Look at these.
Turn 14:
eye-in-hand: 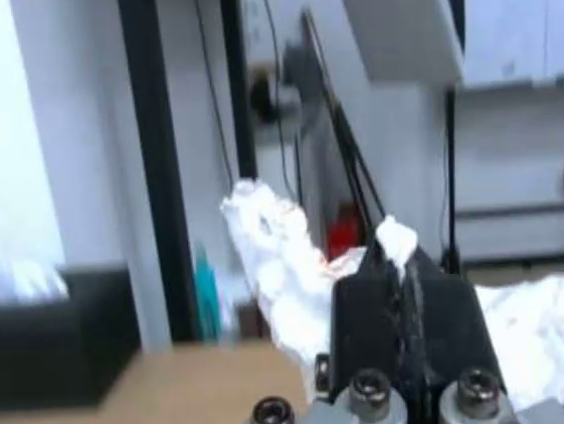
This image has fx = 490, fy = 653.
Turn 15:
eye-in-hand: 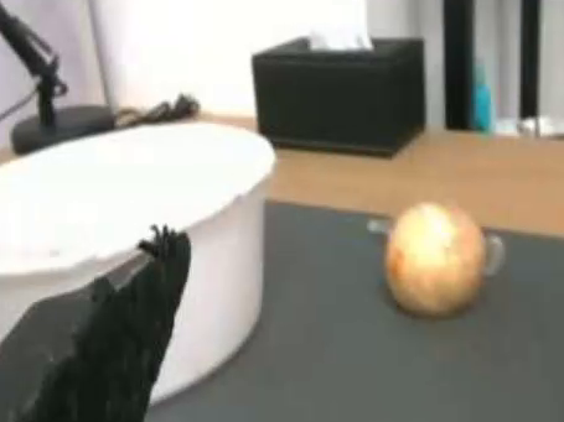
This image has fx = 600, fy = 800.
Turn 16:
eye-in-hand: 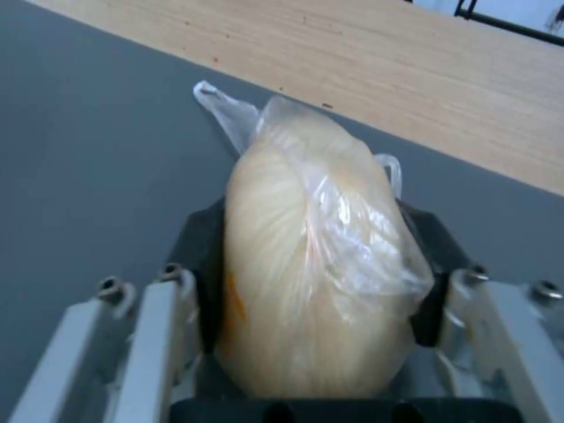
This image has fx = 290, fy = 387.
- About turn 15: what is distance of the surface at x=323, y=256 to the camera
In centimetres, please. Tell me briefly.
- About 55 centimetres from the camera.
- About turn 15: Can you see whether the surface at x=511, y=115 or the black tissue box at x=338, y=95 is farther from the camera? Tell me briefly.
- The surface at x=511, y=115, by depth.
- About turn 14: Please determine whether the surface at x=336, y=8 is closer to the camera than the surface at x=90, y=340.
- no
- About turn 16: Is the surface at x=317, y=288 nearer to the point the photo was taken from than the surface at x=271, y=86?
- yes
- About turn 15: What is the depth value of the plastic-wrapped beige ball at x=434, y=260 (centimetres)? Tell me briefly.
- Depth: 42 centimetres.
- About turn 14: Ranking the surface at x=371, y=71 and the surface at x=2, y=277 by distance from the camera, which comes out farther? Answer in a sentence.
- The surface at x=371, y=71 is further.
